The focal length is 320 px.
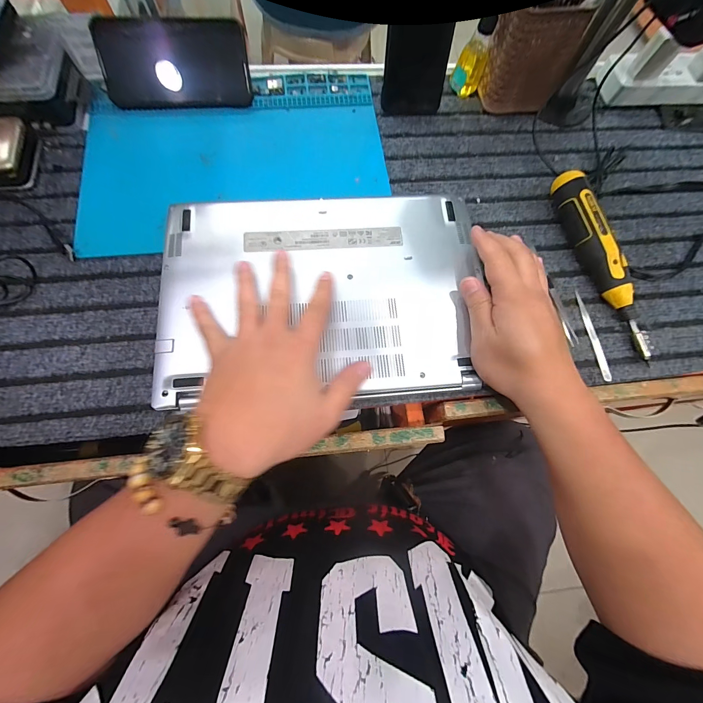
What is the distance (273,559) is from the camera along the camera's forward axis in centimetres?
32.2

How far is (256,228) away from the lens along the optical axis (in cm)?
33.6

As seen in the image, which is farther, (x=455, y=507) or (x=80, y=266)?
(x=455, y=507)

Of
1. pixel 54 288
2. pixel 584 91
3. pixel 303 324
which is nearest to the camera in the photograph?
pixel 303 324

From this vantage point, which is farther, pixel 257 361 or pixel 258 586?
pixel 258 586

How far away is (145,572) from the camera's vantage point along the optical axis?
0.690 feet

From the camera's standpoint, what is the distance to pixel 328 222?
13.46 inches

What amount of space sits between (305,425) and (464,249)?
244mm

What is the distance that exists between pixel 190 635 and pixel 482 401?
0.312 m

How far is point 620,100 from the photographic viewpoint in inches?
16.99

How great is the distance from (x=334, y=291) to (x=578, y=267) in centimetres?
28.3

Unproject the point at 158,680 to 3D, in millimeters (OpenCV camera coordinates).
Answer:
(-126, 215, 210)

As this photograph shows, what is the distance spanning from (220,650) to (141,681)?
0.157ft

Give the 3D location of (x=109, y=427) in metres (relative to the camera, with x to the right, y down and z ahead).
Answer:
(-0.223, 0.070, 0.300)

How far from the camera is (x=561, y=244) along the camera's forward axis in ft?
1.241

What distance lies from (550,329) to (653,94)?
432 millimetres

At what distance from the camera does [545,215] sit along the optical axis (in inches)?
15.18

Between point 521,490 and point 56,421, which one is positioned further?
point 521,490

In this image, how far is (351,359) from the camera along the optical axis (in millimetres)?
301

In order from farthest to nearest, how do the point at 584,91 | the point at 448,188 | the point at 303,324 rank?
1. the point at 584,91
2. the point at 448,188
3. the point at 303,324

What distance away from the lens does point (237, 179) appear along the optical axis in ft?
1.244

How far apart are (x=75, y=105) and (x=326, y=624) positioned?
0.591m

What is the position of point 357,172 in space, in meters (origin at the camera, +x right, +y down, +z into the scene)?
(0.007, -0.213, 0.386)
